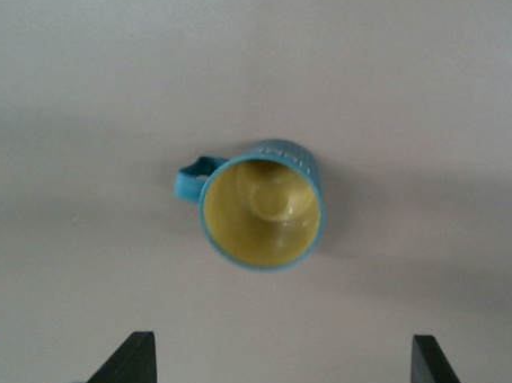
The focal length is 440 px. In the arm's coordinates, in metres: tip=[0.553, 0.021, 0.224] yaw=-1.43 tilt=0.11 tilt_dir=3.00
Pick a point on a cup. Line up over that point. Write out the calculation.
Cup: pixel (259, 201)
Spot straight below the gripper: (309, 196)
Error right in the image ≈ -0.044 m
Error up in the image ≈ -0.004 m
Image right, in the arm's axes = (cos(yaw), sin(yaw)) = (cos(-1.43), sin(-1.43)) = (0.140, -0.990)
Image up, in the arm's axes = (-sin(yaw), cos(yaw)) = (0.990, 0.140)
Move = error right · image right + error up · image up = -0.044 · (0.140, -0.990) + (-0.004) · (0.990, 0.140) = (-0.010, 0.043) m
New position = tip + move = (0.553, 0.021) + (-0.010, 0.043) = (0.543, 0.064) m
Distance to move = √((-0.010)² + 0.043²) = 0.044 m
Lined up to begin with (within 0.02 m)? 0.044 ≥ 0.02, so no
